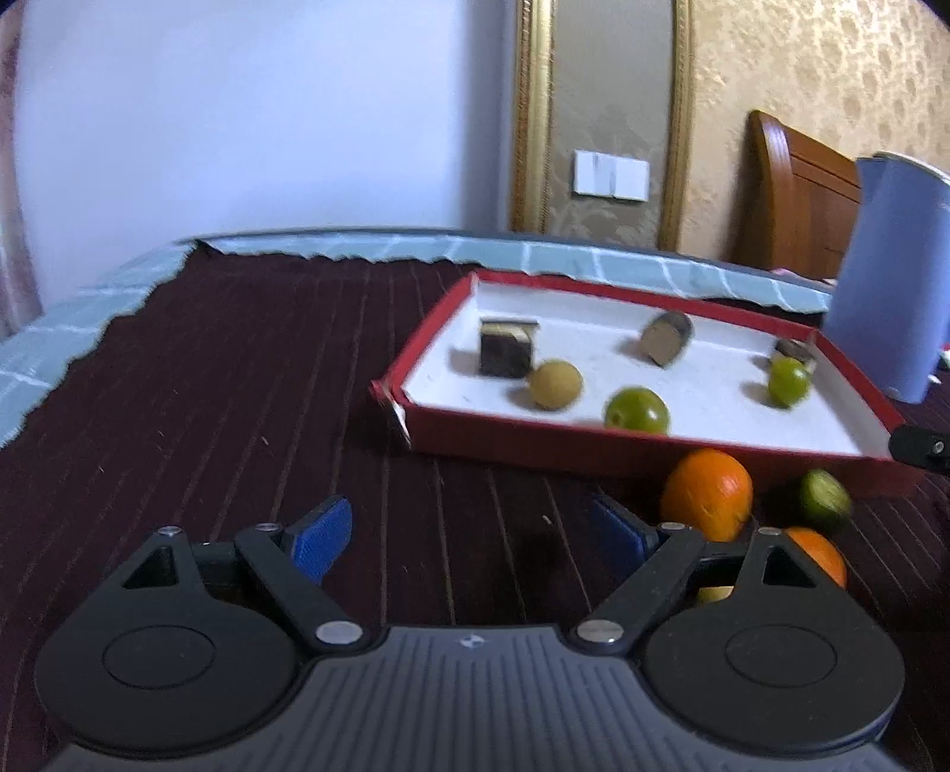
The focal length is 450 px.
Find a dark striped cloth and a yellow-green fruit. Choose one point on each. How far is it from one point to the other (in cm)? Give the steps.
Dark striped cloth: pixel (219, 411), depth: about 24.0 cm
Yellow-green fruit: pixel (556, 382), depth: about 23.5 cm
Offset across the image: about 19.8 cm
Depth offset = 24.0 - 23.5 = 0.5 cm
Straight-line distance = sqrt(offset across the image^2 + depth offset^2) = sqrt(19.8^2 + 0.5^2) = 19.8 cm
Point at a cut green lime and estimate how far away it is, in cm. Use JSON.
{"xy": [826, 502], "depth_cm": 15.3}
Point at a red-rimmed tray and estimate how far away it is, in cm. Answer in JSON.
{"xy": [595, 339], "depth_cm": 32.7}
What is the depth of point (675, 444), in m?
0.180
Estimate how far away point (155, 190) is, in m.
0.740
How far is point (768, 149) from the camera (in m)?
0.776
